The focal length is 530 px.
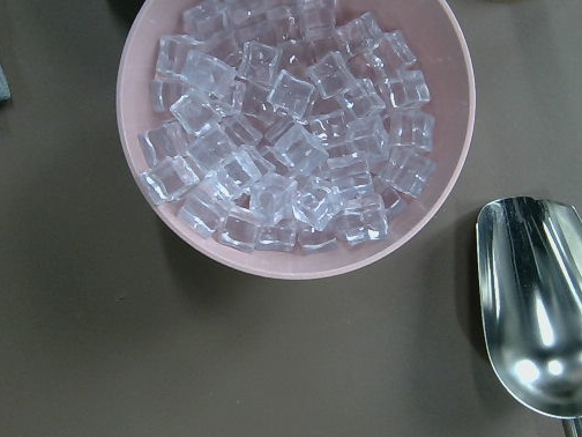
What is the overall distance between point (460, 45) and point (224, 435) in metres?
0.308

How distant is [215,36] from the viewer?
1.100 ft

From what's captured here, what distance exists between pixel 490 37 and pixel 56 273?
364 millimetres

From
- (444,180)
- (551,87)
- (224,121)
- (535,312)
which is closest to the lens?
(444,180)

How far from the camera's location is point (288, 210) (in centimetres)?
32.8

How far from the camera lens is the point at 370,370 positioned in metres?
0.395

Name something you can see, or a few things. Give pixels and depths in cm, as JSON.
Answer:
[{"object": "pink bowl", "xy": [293, 98], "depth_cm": 34.3}]

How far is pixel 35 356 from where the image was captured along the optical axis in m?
0.391

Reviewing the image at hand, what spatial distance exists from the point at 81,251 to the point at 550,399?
0.340 meters

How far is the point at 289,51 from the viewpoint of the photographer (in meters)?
0.354

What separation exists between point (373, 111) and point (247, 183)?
9.6cm

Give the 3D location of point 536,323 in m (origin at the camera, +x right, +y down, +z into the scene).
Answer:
(0.168, 0.071, 0.370)

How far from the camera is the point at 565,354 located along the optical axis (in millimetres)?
370

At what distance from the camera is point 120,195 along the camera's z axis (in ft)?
1.287

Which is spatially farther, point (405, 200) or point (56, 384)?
point (56, 384)

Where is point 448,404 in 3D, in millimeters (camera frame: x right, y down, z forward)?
(115, 135, 396)

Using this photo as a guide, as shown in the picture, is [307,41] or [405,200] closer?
[405,200]

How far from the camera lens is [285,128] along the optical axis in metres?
0.343
